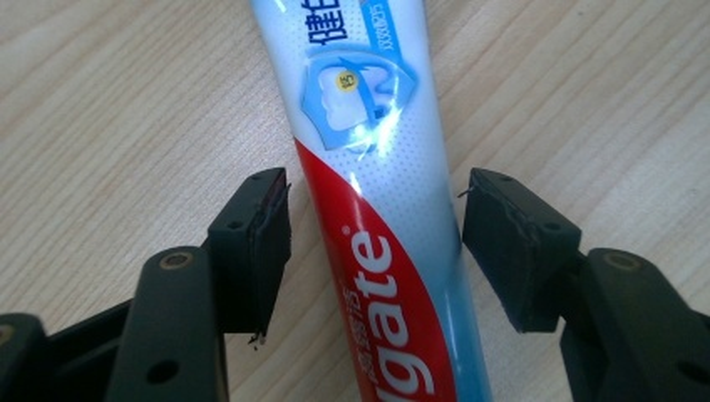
Prompt: Compute the depth of the surface at (391,181) in camera coordinates. [mm] No need to be exact. Digits only.
Response: 93

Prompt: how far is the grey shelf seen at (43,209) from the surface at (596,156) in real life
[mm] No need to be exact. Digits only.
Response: not in frame

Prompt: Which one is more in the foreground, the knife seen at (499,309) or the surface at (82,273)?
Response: not found

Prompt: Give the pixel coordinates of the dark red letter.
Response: not in this picture

Prompt: What depth would a depth sensor at the camera report for the toothpaste tube seen at (369,208)? [mm] No need to be exact. Digits only.
Response: 93

